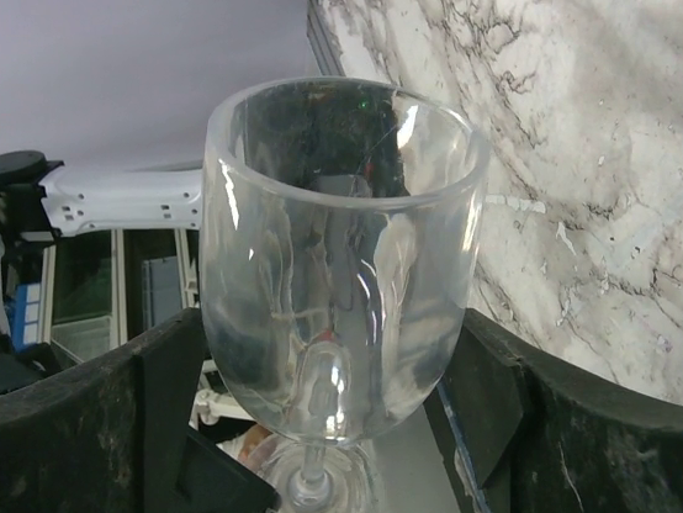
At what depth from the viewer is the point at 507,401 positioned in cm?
9.3

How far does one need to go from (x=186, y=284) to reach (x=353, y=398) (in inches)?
89.95

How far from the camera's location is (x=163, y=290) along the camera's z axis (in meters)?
2.271

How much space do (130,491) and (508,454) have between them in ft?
0.240

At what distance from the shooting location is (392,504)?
0.604 m

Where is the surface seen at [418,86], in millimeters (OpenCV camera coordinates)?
(58, -128, 365)

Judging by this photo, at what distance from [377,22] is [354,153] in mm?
332

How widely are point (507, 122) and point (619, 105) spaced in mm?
78

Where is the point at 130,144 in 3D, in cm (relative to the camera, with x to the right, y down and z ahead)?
(-33.4, -17.6, 76.7)

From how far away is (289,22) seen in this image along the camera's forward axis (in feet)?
2.200

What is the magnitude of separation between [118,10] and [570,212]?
60.9cm

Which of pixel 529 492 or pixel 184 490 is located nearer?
pixel 529 492

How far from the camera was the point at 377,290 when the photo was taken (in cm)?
10.1

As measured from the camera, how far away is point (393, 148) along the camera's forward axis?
5.45 inches

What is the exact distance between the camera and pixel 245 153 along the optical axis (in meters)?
0.124

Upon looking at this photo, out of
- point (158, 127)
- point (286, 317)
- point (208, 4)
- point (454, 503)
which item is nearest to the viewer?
point (286, 317)

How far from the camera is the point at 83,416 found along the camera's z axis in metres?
0.077

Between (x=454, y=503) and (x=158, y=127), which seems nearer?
(x=454, y=503)

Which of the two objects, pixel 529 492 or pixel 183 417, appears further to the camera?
pixel 183 417

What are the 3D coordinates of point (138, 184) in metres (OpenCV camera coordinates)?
(-0.202, -0.072, 0.485)

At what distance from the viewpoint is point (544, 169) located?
0.237 m

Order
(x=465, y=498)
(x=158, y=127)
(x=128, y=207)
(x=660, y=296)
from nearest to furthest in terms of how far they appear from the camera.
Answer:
(x=660, y=296) → (x=465, y=498) → (x=128, y=207) → (x=158, y=127)

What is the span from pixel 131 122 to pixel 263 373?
28.57 inches
